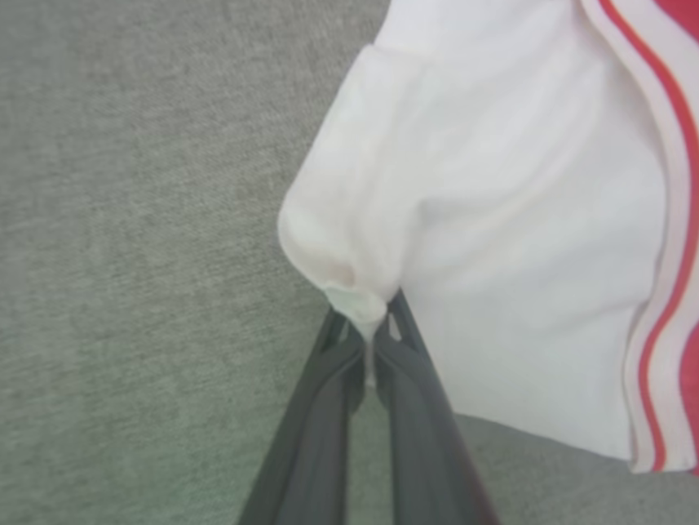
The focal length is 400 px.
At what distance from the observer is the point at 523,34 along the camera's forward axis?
113 mm

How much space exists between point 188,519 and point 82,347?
0.165 feet

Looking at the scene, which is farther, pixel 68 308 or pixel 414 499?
pixel 68 308

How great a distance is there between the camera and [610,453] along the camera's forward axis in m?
0.105

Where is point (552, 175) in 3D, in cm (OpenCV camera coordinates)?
(5.7, -2.5, 10.8)

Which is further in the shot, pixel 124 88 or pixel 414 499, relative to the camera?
pixel 124 88

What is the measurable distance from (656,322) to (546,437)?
0.046 metres

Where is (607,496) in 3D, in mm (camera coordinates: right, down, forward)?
(73, 67, 105)

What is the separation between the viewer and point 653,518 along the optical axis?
106 mm

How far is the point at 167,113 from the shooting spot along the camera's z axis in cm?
11.3

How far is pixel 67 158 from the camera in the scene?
0.111 m

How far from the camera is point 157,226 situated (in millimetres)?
108

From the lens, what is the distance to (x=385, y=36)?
0.113 m

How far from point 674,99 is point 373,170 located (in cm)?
9.7

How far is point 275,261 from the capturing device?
107 mm

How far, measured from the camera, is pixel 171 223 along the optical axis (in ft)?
0.355

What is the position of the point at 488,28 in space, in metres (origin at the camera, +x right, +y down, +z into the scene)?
(0.041, -0.069, 0.113)

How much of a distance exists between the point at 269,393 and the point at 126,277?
0.047 meters

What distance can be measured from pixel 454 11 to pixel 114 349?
0.430 ft

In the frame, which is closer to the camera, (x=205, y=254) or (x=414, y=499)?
(x=414, y=499)

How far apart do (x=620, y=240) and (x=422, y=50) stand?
79 mm
